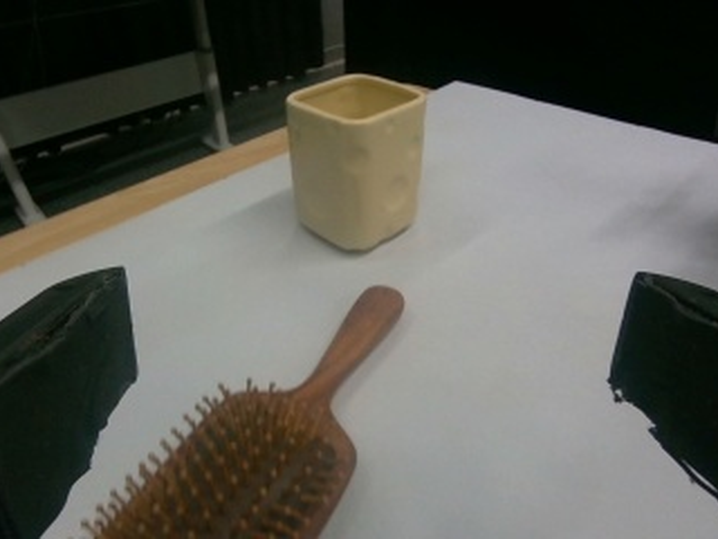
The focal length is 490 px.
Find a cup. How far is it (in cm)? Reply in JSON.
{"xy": [357, 158], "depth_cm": 33.3}
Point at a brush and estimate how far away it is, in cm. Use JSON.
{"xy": [261, 448], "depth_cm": 22.7}
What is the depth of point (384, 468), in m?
0.25
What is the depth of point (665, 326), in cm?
7.5
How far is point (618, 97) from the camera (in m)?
0.75
